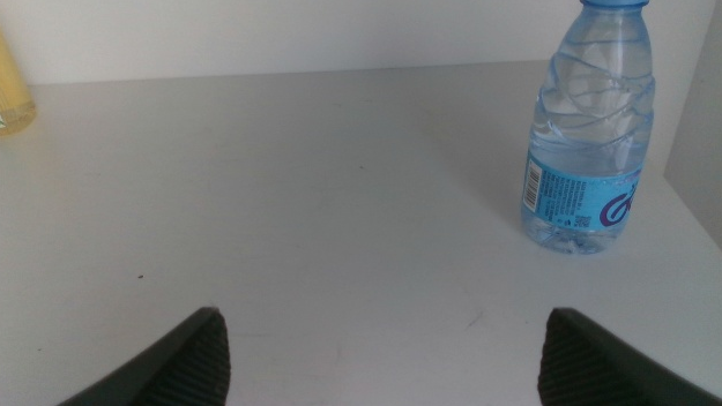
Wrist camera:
Operator: Need to know how much deeper the spot at x=716, y=34 is than the spot at x=154, y=213. I need it in m. Format: JSON
Robot: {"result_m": 0.161}
Operator: Distance of the spot at x=715, y=321 from the lens in m? Format: JSON
Robot: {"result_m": 0.291}
Operator: please estimate depth for the spot at x=330, y=157
I need it in m. Format: JSON
Robot: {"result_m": 0.456}
